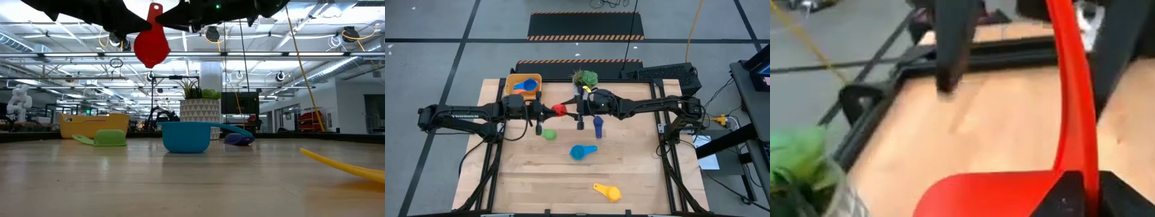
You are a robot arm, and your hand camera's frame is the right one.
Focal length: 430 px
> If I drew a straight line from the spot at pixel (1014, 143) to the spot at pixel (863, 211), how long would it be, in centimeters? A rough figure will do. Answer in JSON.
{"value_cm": 22}
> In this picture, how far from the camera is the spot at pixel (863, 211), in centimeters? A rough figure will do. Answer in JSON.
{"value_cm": 36}
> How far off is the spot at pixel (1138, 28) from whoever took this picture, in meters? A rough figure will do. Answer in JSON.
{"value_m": 0.11}
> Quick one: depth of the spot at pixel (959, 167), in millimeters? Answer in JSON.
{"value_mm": 520}
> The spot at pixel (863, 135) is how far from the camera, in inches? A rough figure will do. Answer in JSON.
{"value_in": 24}
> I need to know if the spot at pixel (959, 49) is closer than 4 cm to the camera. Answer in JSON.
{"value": false}
